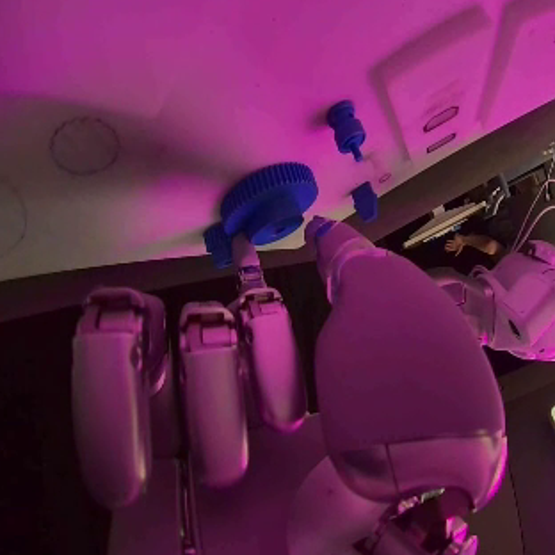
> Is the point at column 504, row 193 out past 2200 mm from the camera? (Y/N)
N
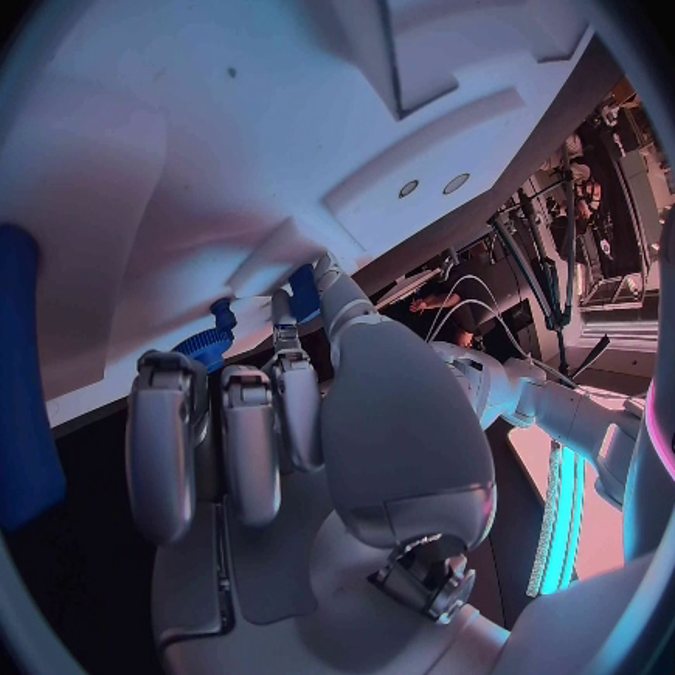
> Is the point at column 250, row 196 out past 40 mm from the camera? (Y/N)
Y
